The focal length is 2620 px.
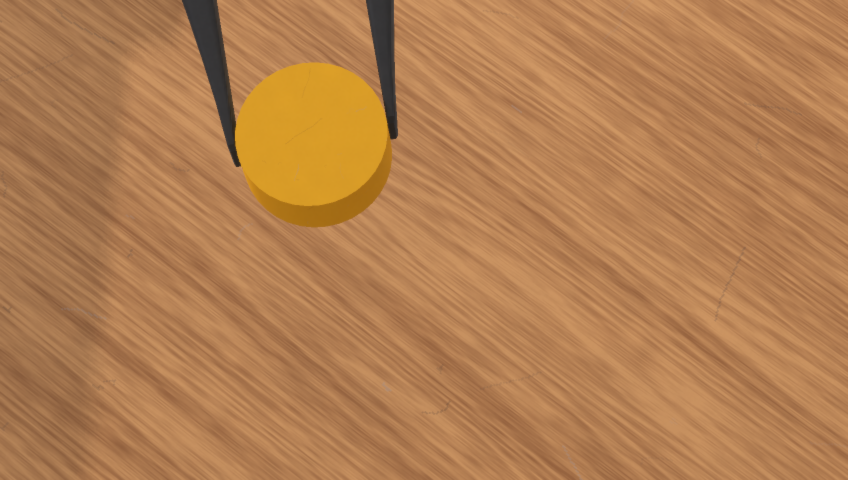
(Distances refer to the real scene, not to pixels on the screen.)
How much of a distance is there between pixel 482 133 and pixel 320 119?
25.8 centimetres

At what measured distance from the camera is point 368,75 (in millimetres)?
1053

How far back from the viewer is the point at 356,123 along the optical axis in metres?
0.789

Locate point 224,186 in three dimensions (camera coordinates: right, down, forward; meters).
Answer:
(-0.079, -0.021, 1.034)

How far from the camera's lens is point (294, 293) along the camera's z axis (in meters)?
1.016

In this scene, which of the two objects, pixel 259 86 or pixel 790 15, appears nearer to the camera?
pixel 259 86

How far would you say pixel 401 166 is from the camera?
1.037m

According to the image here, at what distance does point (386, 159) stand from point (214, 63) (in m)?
0.060

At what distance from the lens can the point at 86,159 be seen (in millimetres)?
1039

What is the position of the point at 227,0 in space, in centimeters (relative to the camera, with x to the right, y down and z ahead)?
(-8.0, -9.7, 106.7)

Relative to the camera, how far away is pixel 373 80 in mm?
1052

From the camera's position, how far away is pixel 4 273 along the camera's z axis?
1020 mm

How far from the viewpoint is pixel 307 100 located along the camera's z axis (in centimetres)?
79.3

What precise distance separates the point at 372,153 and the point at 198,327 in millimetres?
243

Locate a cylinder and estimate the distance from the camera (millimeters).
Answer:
(314,144), 788 millimeters

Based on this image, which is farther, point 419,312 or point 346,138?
point 419,312

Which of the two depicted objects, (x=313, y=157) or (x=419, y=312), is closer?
(x=313, y=157)

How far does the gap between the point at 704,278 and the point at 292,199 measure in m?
0.278
